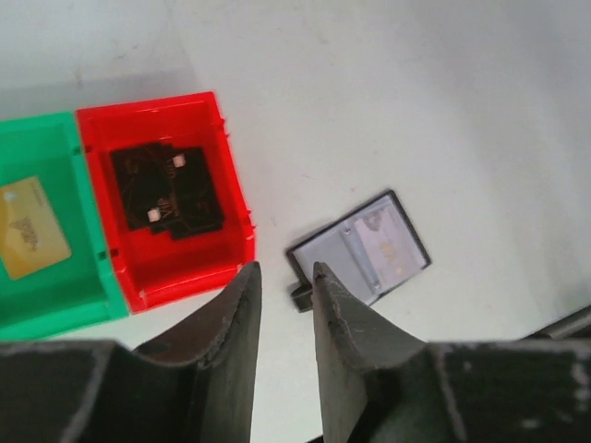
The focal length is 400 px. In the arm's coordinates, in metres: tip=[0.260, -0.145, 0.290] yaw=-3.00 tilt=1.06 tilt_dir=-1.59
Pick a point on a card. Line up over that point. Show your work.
Card: pixel (15, 208)
Spot straight below the gripper: (215, 281)
Error right in the picture ≈ -0.189 m
Error up in the picture ≈ 0.068 m
Picture right, in the arm's axes = (cos(yaw), sin(yaw)) = (cos(-3.00), sin(-3.00)) = (-0.990, -0.141)
Picture up, in the arm's axes = (-sin(yaw), cos(yaw)) = (0.141, -0.990)
Move = error right * picture right + error up * picture up = -0.189 * (-0.990, -0.141) + 0.068 * (0.141, -0.990) = (0.197, -0.041) m
Goal = tip + move = (0.260, -0.145) + (0.197, -0.041) = (0.457, -0.186) m
Length of the move = sqrt(0.197^2 + (-0.041)^2) = 0.201 m
Lined up before the move (within 0.02 m)? 0.201 >= 0.02, so no
